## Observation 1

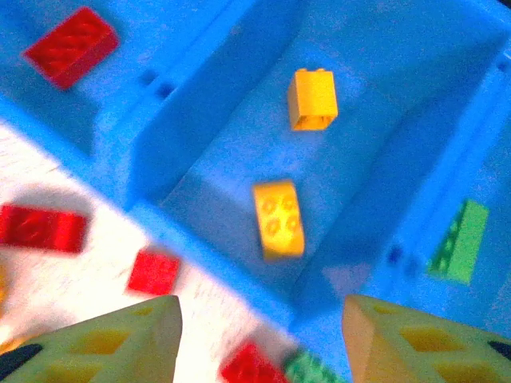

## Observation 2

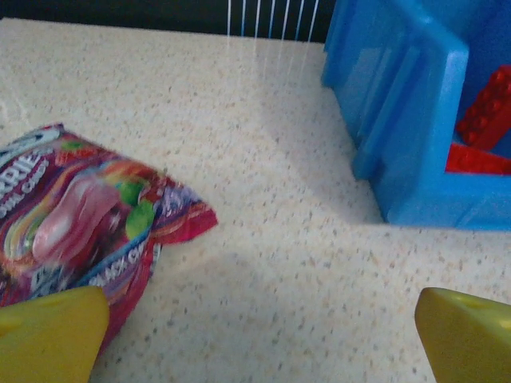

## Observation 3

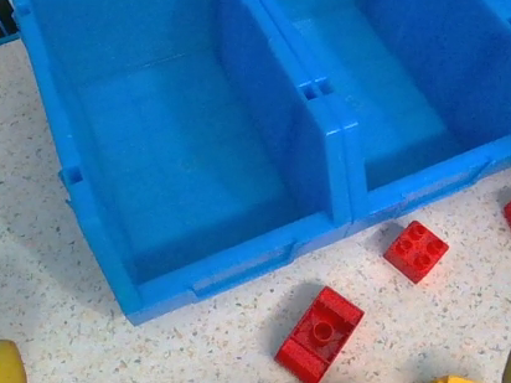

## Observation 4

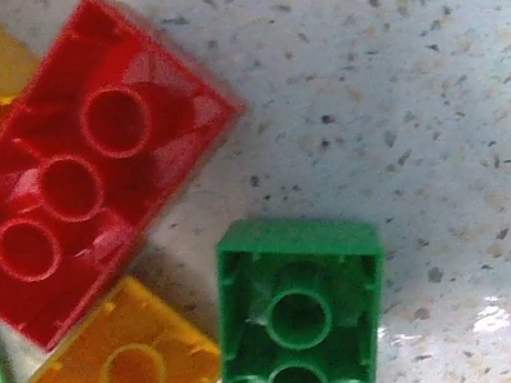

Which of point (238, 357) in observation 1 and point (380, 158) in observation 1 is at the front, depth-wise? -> point (238, 357) in observation 1
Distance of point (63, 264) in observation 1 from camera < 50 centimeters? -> yes
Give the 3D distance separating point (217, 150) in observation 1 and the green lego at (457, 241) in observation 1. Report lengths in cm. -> 20.5 centimeters
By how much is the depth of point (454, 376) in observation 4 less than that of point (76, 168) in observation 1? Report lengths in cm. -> 8.3 centimeters
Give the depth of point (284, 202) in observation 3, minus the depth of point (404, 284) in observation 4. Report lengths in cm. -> 26.1 centimeters
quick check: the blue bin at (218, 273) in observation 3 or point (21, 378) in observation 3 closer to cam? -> point (21, 378) in observation 3
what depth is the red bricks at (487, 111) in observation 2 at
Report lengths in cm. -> 25.1 centimeters
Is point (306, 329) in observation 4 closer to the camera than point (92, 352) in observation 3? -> yes
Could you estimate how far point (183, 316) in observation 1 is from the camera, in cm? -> 24.3 centimeters
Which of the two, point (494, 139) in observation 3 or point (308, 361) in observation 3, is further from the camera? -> point (494, 139) in observation 3
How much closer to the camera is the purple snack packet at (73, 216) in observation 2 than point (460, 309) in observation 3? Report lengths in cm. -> 19.4 centimeters
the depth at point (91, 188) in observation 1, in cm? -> 20.2 centimeters
